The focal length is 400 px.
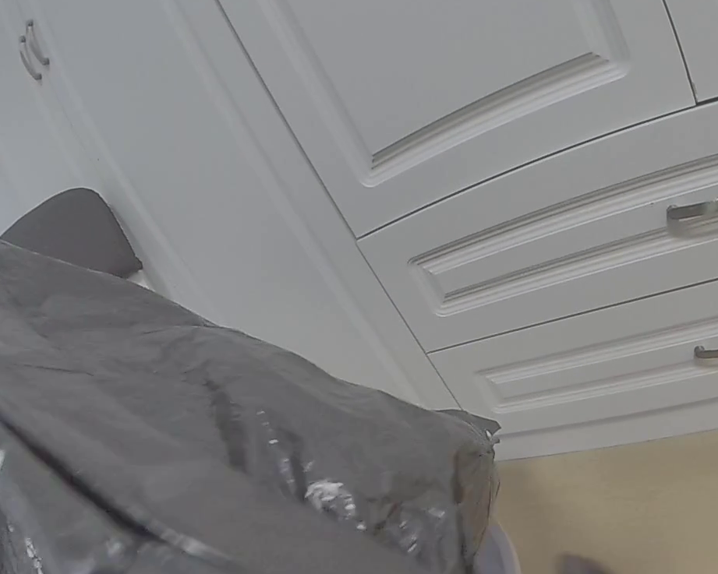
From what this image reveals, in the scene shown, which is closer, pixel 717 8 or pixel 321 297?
pixel 717 8

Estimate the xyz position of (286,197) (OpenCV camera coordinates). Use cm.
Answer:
(-9.3, -11.3, 52.8)

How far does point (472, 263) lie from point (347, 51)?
10.38 inches

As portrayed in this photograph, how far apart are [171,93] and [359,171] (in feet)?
0.967

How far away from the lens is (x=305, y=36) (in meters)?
0.414

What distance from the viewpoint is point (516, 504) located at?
522 millimetres

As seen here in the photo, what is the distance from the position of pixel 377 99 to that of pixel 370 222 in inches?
5.52

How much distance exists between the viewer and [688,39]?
245 millimetres

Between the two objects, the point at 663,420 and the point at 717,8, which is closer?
the point at 717,8

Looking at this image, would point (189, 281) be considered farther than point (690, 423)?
Yes

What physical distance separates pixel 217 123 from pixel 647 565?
0.763 m

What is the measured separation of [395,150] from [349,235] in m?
0.125

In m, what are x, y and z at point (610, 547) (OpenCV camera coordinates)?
(0.298, 0.325, 0.369)

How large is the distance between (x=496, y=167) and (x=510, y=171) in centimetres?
1.5

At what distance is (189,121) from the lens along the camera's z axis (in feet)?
1.772

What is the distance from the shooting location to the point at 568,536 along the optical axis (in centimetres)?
42.1

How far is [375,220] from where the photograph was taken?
1.594 feet

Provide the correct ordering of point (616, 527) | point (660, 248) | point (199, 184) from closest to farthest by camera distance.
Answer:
1. point (660, 248)
2. point (616, 527)
3. point (199, 184)

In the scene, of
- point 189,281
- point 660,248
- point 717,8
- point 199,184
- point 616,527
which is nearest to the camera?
point 717,8

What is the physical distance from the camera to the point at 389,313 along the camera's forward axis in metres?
0.547

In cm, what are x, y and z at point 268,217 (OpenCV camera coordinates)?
(-12.2, -9.2, 55.9)

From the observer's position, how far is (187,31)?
47.3cm

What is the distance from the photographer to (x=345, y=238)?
1.703 ft
